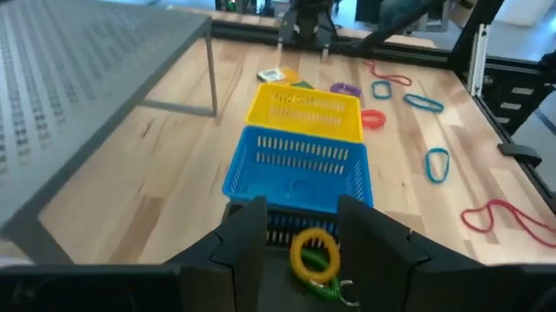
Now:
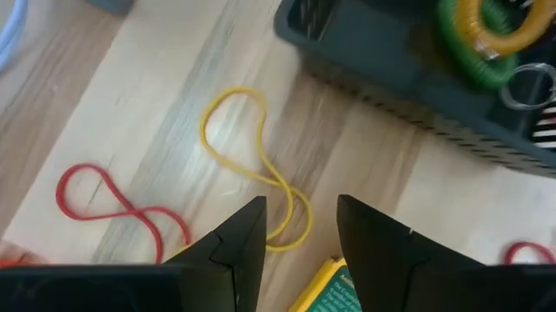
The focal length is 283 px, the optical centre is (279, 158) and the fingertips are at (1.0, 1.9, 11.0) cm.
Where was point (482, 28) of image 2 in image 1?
[310, 272]
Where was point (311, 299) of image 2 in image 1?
out of view
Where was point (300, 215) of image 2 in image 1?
out of view
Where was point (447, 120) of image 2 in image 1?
out of view
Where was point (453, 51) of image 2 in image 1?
[305, 285]
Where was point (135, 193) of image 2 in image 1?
out of view
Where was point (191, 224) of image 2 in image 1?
out of view
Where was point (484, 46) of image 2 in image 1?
[315, 282]
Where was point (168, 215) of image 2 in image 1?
out of view
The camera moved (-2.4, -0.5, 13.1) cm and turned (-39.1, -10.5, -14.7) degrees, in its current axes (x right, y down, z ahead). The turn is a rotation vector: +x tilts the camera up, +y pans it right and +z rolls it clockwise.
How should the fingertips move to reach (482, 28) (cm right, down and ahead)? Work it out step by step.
Match in image 1: (310, 272)
Lens distortion: small
Without the rotation = (310, 272) rotated by (39.1, 10.5, 14.7) degrees = (359, 84)
Parallax in x = 359 - 482 = -123 px
Pixels from centre = 359 - 279 = 80 px
Depth = (focal length · move right - pixels from centre · move ahead) / parallax = (283 · (-2.4) - 80 · 13.1) / (-123) = (-679.2 - 1048) / (-123) = -1727.2 / (-123) = 14.0 cm
Right of the camera ≈ 10.2 cm
Down from the camera ≈ -6.6 cm
Offset = (right, down, depth) - fingertips = (10.2, -6.6, 14.0) - (1.0, 1.9, 11.0) = (9.2, -8.5, 3.0) cm
Between the fingers? no
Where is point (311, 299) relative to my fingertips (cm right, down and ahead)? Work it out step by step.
Match in image 1: out of view, so can't triangulate
Depth ≈ 13.3 cm
Right of the camera = (x - centre x) · depth / focal length = (311 - 279) · 13.3 / 283 = 1.5 cm
Down from the camera = (y - centre y) · depth / focal length = (299 - 158) · 13.3 / 283 = 6.6 cm
Offset = (right, down, depth) - fingertips = (1.5, 6.6, 13.3) - (1.0, 1.9, 11.0) = (0.5, 4.7, 2.3) cm
Between the fingers? no
